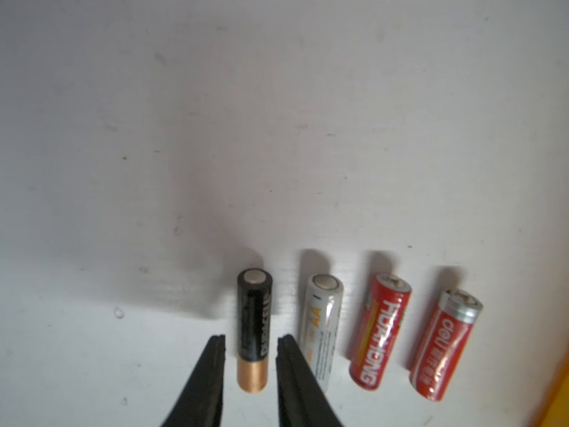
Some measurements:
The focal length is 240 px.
up/down move to align with the black-and-copper battery at (254, 280) (tool frame) (inches): up: 1.0
the black-and-copper battery at (254, 280) offset from fingertips along pointing direction (inches): 0.3
